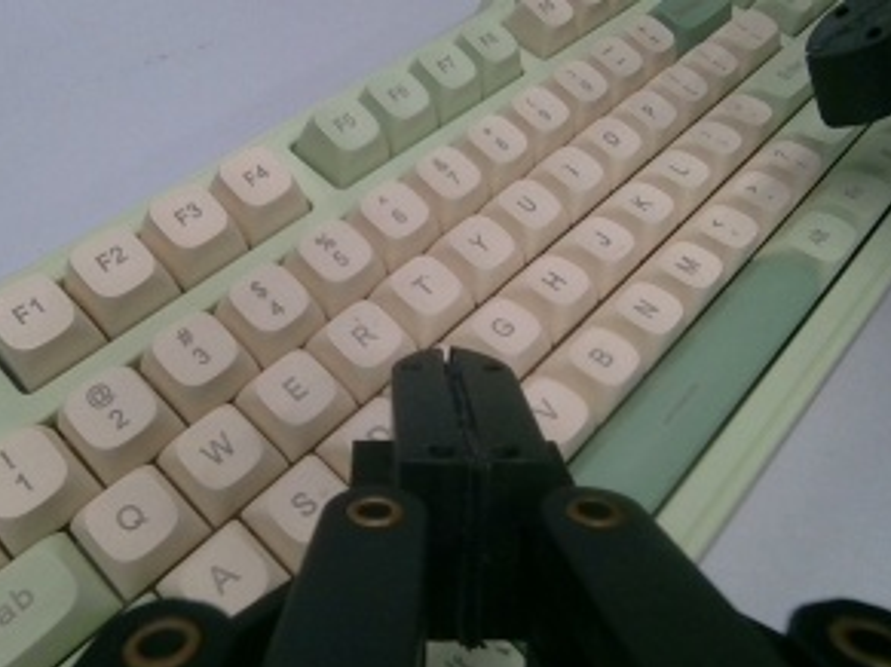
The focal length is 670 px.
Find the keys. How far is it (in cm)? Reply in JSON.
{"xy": [362, 328], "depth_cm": 14.0}
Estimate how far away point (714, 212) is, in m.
0.17
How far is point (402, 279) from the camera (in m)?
0.15
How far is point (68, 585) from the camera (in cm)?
10.8
